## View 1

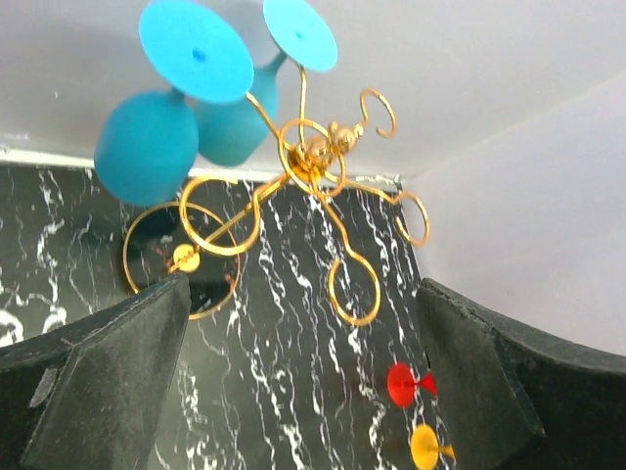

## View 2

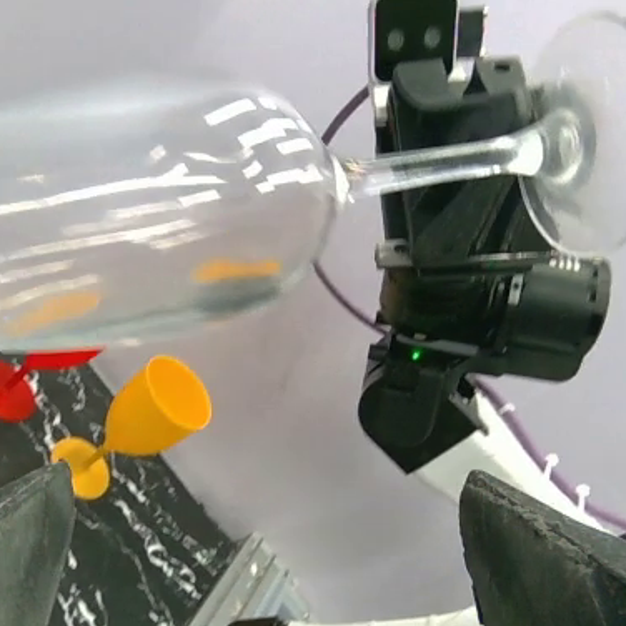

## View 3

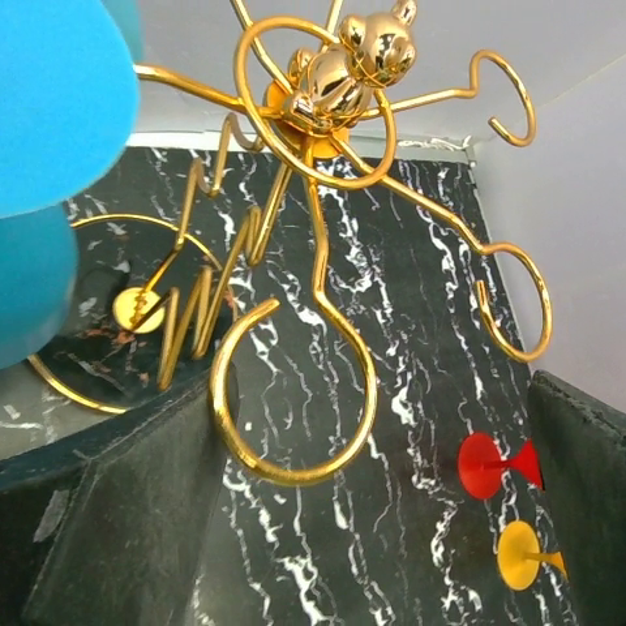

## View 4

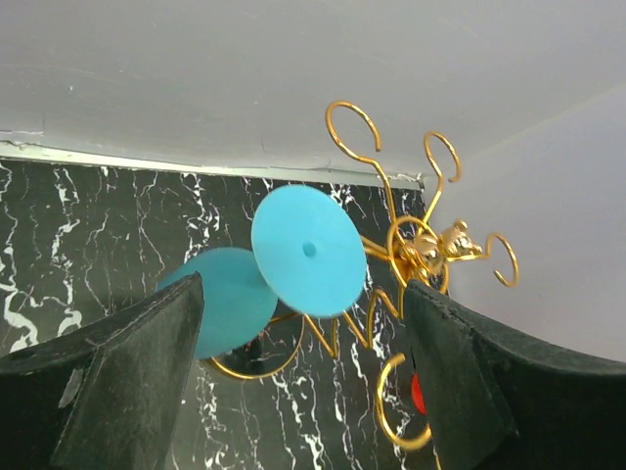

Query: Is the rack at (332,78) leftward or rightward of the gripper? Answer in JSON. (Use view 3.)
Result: {"answer": "left"}
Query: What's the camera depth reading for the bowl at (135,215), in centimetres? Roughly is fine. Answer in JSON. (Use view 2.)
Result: {"answer_cm": 14}
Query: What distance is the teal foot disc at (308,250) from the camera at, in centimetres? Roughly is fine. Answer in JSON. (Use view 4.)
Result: {"answer_cm": 21}
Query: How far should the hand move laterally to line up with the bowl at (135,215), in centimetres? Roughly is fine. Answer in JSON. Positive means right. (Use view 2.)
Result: {"right_cm": -3}
